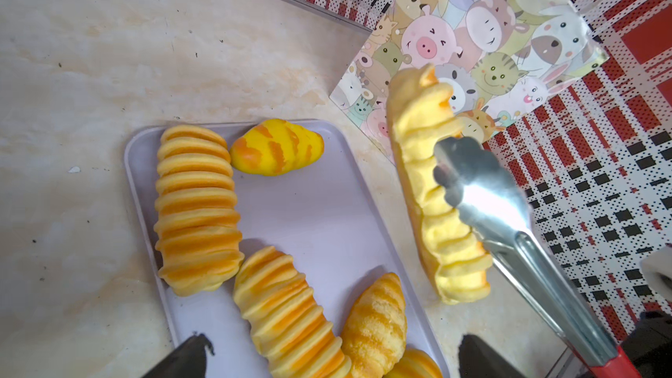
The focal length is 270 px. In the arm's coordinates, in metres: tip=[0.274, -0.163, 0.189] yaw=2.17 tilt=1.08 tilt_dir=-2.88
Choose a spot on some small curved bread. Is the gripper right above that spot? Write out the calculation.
Small curved bread: at (294, 339)
Where the gripper would land: (221, 360)
Gap right in the image ≈ 0.045 m
Gap up in the image ≈ 0.013 m
Image right, in the arm's axes = (cos(yaw), sin(yaw)) = (cos(2.17), sin(2.17)) = (-0.564, 0.826)
Image up, in the arm's axes = (-sin(yaw), cos(yaw)) = (-0.826, -0.564)
Move = gap right × image right + gap up × image up = 0.045 × (-0.564, 0.826) + 0.013 × (-0.826, -0.564) = (-0.036, 0.030) m
Target = tip + move = (0.274, -0.163) + (-0.036, 0.030) = (0.238, -0.133) m
Length of the move = √((-0.036)² + 0.030²) = 0.047 m
Lined up (within 0.02 m)? 0.047 ≥ 0.02, so no
